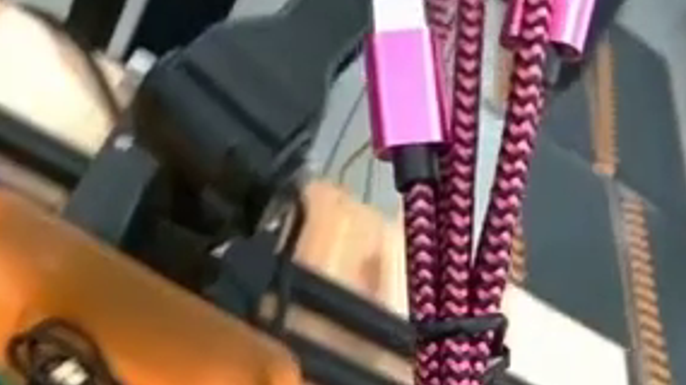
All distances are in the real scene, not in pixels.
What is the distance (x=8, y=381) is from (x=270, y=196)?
156mm

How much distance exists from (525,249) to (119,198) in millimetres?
1911

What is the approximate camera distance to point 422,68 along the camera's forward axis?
0.10 metres

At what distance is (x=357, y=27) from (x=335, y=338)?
0.671 feet

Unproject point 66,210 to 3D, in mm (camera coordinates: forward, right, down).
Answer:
(444, -154, 11)

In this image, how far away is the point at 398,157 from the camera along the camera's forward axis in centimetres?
10.3

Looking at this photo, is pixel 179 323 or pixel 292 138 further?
pixel 179 323

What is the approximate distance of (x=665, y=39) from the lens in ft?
13.84

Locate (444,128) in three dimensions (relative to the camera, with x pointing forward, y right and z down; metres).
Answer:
(0.103, 0.013, -0.008)

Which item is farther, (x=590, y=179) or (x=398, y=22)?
(x=590, y=179)

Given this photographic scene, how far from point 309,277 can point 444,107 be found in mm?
419

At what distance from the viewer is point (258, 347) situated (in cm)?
40.6

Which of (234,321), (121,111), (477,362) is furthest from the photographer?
(121,111)

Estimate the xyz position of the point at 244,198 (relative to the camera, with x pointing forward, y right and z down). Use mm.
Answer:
(385, -48, 4)

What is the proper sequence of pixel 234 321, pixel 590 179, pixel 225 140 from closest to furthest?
pixel 225 140 → pixel 234 321 → pixel 590 179

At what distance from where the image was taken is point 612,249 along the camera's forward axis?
99.75 inches

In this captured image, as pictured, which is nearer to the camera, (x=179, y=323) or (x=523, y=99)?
(x=523, y=99)

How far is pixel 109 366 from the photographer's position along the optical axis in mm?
406

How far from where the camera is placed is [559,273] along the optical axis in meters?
2.27

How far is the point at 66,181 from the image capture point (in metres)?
0.48

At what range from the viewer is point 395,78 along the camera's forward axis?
0.10 m

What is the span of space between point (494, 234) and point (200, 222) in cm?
33.6

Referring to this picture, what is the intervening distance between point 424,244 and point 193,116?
28.6 cm
